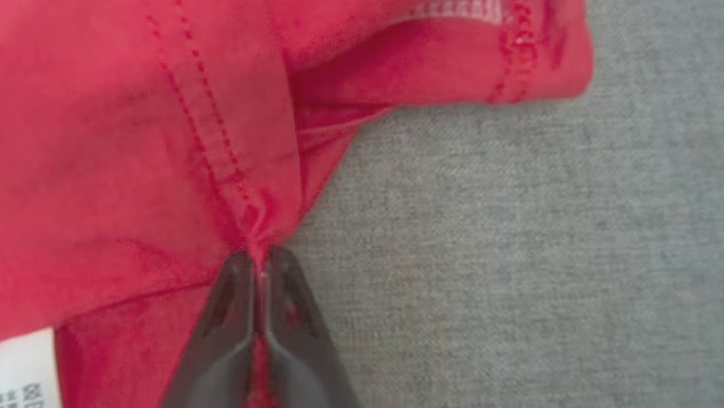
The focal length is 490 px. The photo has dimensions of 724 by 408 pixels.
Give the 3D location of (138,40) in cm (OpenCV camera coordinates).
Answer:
(-3.7, -2.7, 7.7)

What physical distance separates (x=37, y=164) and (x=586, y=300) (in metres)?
0.11

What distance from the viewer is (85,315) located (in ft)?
0.31

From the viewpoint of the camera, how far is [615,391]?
0.10 meters

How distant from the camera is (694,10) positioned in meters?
0.12

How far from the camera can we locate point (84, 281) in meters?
0.09

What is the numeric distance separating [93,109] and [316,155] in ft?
0.15

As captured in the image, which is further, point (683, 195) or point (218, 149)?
point (683, 195)

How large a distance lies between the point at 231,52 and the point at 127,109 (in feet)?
0.07

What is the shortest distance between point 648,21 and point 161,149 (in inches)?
4.29

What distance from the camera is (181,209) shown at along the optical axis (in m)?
0.09

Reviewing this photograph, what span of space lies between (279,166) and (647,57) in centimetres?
8.4

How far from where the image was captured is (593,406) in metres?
0.10

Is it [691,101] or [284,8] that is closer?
[284,8]

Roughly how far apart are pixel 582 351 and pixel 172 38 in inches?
3.84

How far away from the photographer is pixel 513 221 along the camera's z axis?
0.353 ft

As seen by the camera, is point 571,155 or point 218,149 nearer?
point 218,149

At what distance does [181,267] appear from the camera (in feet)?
0.32

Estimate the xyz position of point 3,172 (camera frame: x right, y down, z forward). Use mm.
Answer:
(-67, -7, 81)

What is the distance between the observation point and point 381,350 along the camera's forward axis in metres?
0.10

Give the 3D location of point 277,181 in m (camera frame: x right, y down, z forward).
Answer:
(-0.017, -0.005, 0.095)
